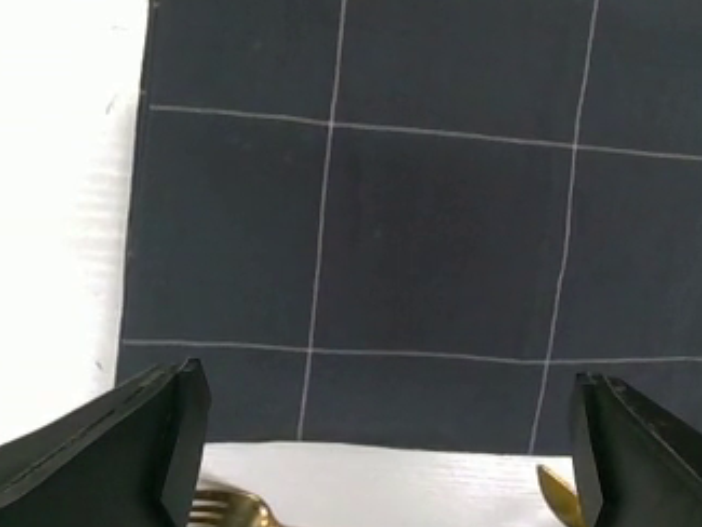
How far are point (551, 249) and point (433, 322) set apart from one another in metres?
0.056

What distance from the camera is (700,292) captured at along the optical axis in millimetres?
355

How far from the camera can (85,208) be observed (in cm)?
31.2

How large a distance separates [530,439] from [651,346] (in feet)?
0.217

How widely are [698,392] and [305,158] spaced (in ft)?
0.668

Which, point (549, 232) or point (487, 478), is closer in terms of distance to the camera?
point (549, 232)

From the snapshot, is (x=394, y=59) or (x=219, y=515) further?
(x=219, y=515)

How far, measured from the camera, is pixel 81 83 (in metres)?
0.301

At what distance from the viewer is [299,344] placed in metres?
0.332

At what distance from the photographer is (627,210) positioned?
1.117ft

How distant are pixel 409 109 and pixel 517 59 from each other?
46 mm

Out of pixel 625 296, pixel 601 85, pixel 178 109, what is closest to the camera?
pixel 178 109

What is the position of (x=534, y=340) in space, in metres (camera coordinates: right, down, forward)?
(0.076, 0.032, 0.345)

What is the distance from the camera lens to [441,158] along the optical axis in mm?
324

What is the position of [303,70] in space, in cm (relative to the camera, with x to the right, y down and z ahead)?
(-1.7, -6.9, 30.9)

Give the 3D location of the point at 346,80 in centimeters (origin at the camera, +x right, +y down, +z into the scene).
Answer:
(-0.1, -6.6, 31.3)

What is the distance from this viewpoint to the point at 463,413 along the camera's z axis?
34.8cm

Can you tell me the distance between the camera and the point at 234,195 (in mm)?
315

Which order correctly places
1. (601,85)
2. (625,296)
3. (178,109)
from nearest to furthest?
(178,109), (601,85), (625,296)

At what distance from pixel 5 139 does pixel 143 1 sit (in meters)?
0.067

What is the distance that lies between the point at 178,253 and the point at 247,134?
50 mm

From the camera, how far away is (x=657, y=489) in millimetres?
102

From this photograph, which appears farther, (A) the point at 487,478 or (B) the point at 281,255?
(A) the point at 487,478
